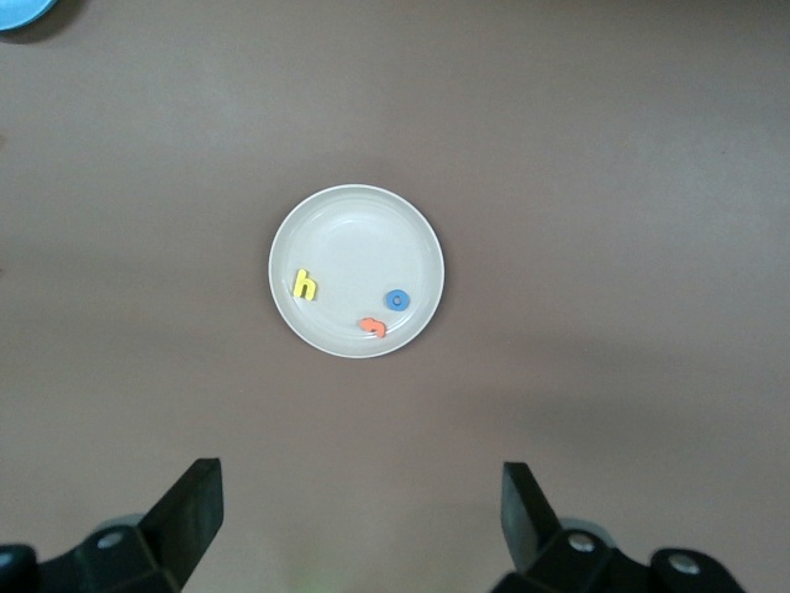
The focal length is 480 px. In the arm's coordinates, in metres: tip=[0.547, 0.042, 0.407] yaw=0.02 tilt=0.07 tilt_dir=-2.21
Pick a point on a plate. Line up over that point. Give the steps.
Plate: at (354, 258)
Where the gripper would land: (400, 290)
Error right in the picture ≈ -0.052 m
Error up in the picture ≈ 0.037 m
Picture right, in the arm's axes = (cos(yaw), sin(yaw)) = (cos(0.02), sin(0.02)) = (1.000, 0.020)
Picture up, in the arm's axes = (-sin(yaw), cos(yaw)) = (-0.020, 1.000)
Move = error right * picture right + error up * picture up = -0.052 * (1.000, 0.020) + 0.037 * (-0.020, 1.000) = (-0.053, 0.036) m
New position = tip + move = (0.547, 0.042) + (-0.053, 0.036) = (0.494, 0.078) m
Length of the move = sqrt((-0.053)^2 + 0.036^2) = 0.064 m
Lined up before moving (within 0.02 m)? 0.064 >= 0.02, so no
